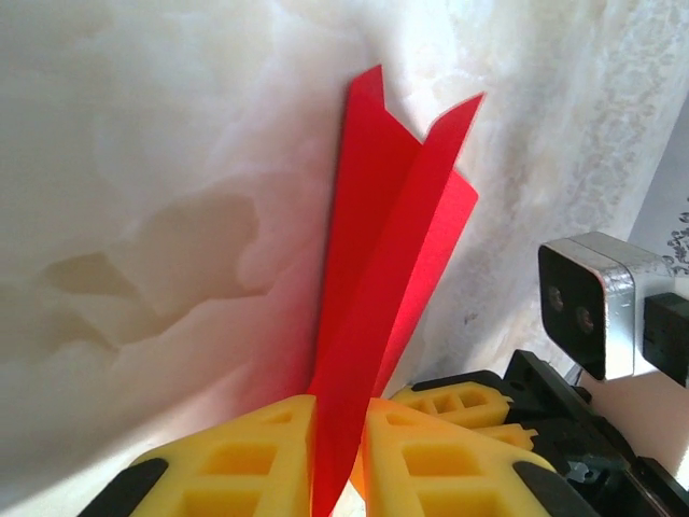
Is the camera more than 20 centimeters away from the spot at 580,226? Return a boolean.
True
What is the direct line distance between the spot at 317,421 and the paper plane at pixel 377,269? (Unit: cm)
Around 3.6 centimeters, point to point.
